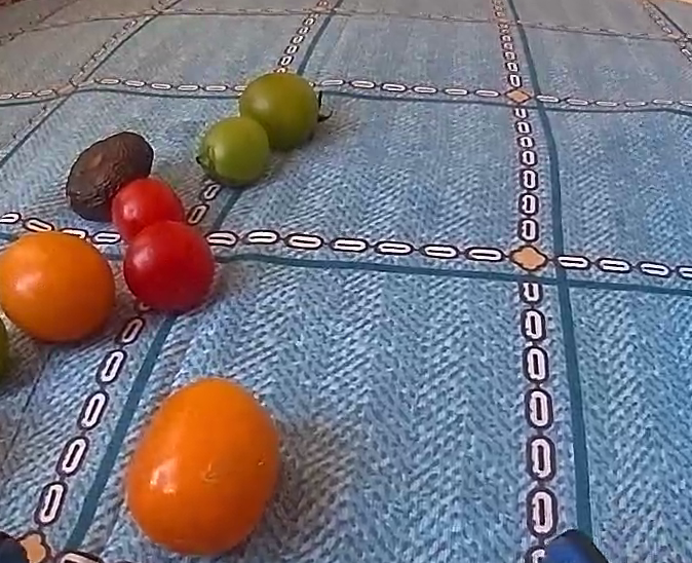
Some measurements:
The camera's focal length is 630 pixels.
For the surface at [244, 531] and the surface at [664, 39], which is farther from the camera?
the surface at [664, 39]

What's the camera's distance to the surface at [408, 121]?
0.294 metres

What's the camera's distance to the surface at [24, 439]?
0.166 metres

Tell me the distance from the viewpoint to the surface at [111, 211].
0.221 metres

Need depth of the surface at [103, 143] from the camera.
0.242 metres

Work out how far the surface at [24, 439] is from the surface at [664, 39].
0.446 metres

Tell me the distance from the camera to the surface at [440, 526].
0.144 metres

